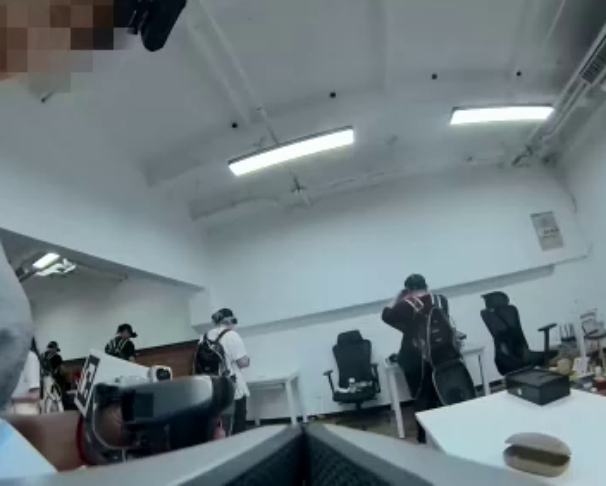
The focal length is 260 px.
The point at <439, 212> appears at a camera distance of 11 feet.
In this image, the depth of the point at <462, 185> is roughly 11 feet.
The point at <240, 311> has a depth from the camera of 12 feet.
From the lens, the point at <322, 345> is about 11 feet away.
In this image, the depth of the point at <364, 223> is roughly 12 feet.
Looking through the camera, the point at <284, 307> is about 11 feet away.
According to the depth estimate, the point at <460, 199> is 11 feet from the camera.
